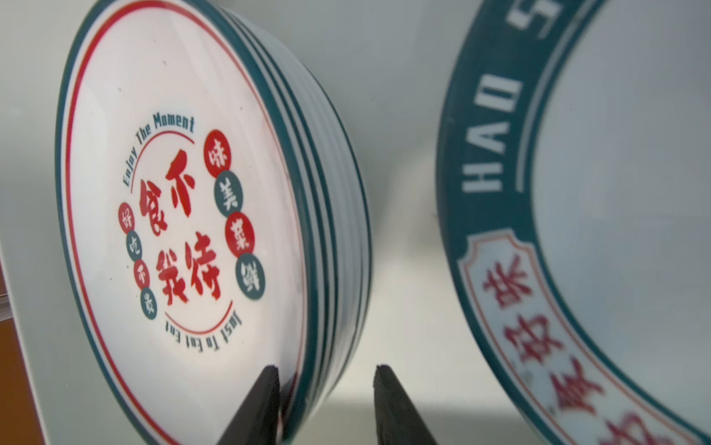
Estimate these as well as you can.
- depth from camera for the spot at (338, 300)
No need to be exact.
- approximately 10 cm
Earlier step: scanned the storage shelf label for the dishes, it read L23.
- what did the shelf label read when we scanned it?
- L23
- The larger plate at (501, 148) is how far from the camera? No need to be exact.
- approximately 9 cm
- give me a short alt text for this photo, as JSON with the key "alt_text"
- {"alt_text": "White plates with teal rims and Chinese lettering on a pale surface, with dark gripper tips at the bottom edge"}
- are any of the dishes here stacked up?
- Yes, there's a stack of them on the left.
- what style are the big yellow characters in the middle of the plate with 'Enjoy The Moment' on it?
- they're red, not yellow; brush style
